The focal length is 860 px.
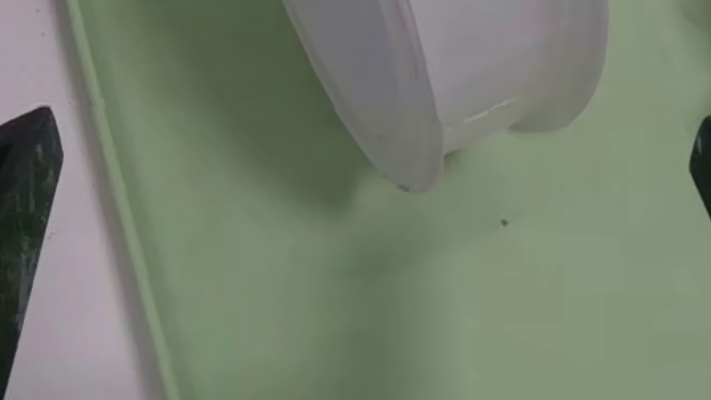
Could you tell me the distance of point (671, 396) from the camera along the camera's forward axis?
19.9 cm

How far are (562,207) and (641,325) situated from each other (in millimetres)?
33

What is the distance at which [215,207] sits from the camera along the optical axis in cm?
21.3

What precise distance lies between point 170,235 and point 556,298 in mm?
95

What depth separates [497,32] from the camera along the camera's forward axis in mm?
142

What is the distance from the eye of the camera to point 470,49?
0.464 feet

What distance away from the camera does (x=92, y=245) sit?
8.32 inches

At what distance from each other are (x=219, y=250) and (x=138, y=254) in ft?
0.066

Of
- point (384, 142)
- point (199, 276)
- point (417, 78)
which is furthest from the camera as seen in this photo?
point (199, 276)

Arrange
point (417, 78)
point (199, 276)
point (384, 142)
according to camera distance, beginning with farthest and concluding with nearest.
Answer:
point (199, 276)
point (384, 142)
point (417, 78)

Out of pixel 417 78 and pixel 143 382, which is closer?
pixel 417 78

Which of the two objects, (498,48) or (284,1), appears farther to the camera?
(284,1)

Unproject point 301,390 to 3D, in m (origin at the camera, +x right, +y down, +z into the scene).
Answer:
(-0.013, 0.043, 0.197)

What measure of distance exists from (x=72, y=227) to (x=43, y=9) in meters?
0.067

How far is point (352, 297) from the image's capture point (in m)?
0.205

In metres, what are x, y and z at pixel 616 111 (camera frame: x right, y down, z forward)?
(0.067, -0.023, 0.223)

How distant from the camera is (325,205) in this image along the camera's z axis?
8.39 inches

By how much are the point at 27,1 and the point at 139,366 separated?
111mm

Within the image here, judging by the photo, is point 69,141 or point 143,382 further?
point 69,141

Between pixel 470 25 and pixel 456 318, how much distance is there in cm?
8.6

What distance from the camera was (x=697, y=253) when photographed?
21.1 cm

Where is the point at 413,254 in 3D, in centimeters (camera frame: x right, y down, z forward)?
(1.4, 1.3, 20.9)

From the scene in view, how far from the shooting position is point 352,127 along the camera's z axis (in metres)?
0.208
